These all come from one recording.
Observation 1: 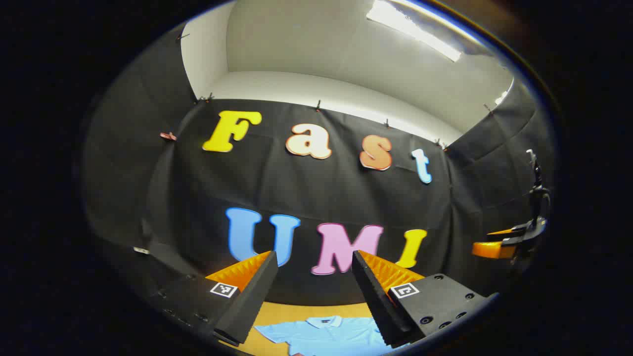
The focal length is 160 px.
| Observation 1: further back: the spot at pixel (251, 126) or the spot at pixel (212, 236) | the spot at pixel (251, 126) |
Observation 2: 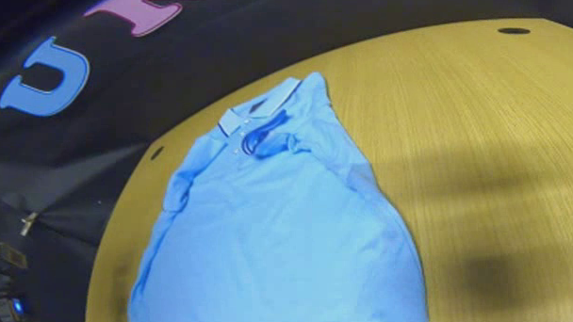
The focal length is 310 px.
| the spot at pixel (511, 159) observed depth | 18.4 centimetres |
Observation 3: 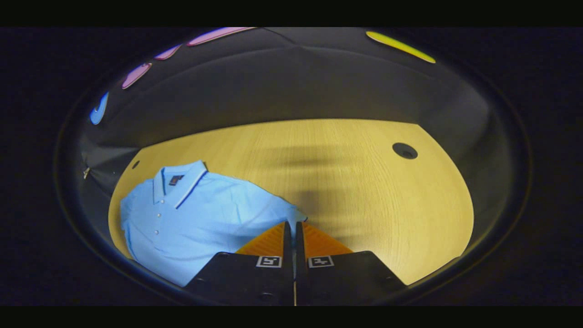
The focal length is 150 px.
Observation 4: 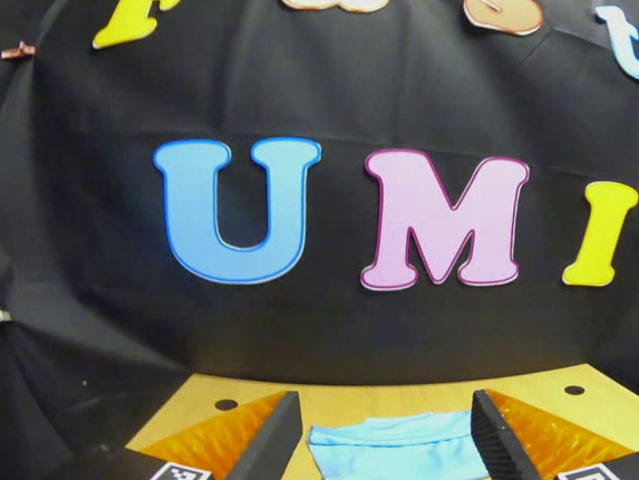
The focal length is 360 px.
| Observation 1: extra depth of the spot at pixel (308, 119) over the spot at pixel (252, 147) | 21.5 centimetres |
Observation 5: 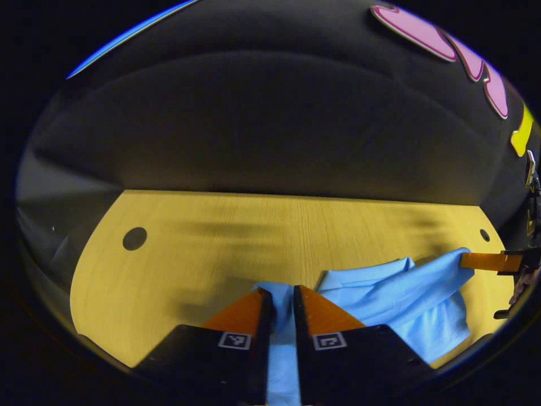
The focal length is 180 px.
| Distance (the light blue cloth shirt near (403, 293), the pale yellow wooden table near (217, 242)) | 27.6 centimetres |
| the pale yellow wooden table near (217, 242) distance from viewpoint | 24.8 centimetres |
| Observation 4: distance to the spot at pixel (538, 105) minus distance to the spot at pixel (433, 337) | -14.4 centimetres |
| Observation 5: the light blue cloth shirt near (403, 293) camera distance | 16.1 centimetres |
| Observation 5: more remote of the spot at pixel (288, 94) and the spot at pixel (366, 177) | the spot at pixel (366, 177) |
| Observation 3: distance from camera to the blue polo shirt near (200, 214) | 18.2 centimetres |
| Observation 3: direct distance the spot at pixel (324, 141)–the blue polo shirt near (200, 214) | 27.4 centimetres |
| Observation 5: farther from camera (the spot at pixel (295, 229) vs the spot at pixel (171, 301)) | the spot at pixel (295, 229) |
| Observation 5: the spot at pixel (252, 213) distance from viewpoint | 28.9 centimetres |
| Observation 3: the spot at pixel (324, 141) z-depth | 28.9 centimetres |
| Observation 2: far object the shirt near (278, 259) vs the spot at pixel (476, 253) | the shirt near (278, 259) |
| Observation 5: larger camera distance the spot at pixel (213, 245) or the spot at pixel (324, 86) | the spot at pixel (213, 245) |
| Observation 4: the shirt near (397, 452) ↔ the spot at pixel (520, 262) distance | 52.2 centimetres |
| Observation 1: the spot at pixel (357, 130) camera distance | 102.0 centimetres |
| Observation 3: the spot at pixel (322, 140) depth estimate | 29.3 centimetres |
